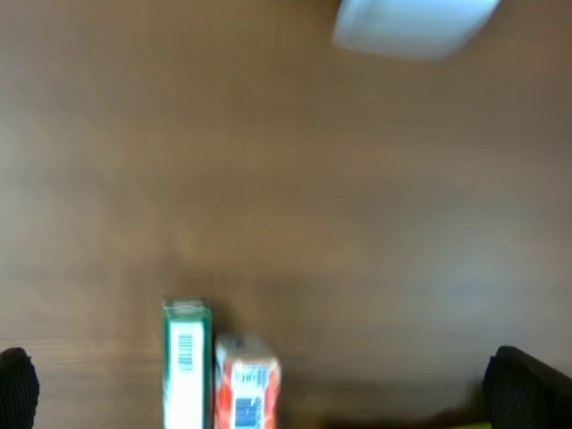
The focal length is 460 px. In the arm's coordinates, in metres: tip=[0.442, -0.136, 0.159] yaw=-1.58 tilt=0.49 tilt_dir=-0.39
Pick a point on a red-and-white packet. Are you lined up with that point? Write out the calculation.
Red-and-white packet: at (248, 369)
Spot straight below the gripper: (203, 270)
Error right in the image ~ 0.017 m
Error up in the image ~ -0.040 m
Image right, in the arm's axes = (cos(yaw), sin(yaw)) = (cos(-1.58), sin(-1.58)) = (-0.009, -1.000)
Image up, in the arm's axes = (-sin(yaw), cos(yaw)) = (1.000, -0.009)
Move = error right * image right + error up * image up = 0.017 * (-0.009, -1.000) + (-0.040) * (1.000, -0.009) = (-0.040, -0.017) m
Target = tip + move = (0.442, -0.136) + (-0.040, -0.017) = (0.402, -0.153) m
Distance to move = sqrt((-0.040)**2 + (-0.017)**2) = 0.043 m
Lined up (within 0.02 m)? 0.043 >= 0.02, so no
